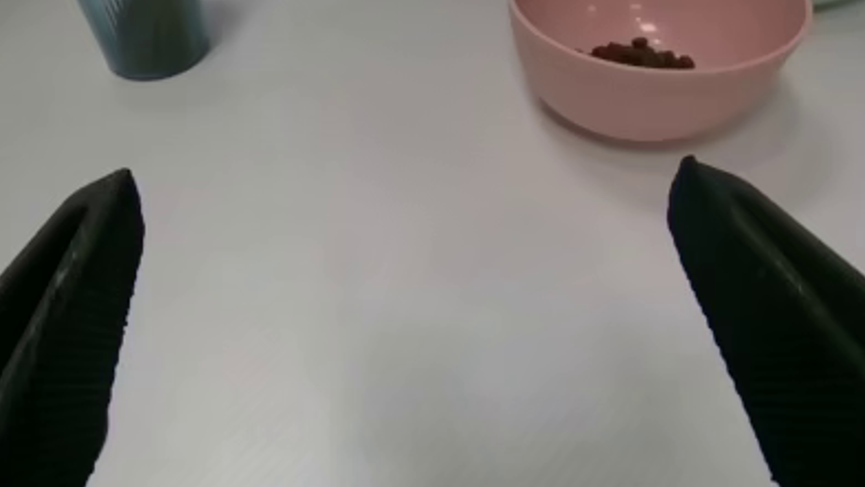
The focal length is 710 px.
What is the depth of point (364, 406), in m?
0.296
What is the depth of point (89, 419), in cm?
9.2
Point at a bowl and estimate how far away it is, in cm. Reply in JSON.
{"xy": [661, 27], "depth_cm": 43.0}
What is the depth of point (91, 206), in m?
0.104
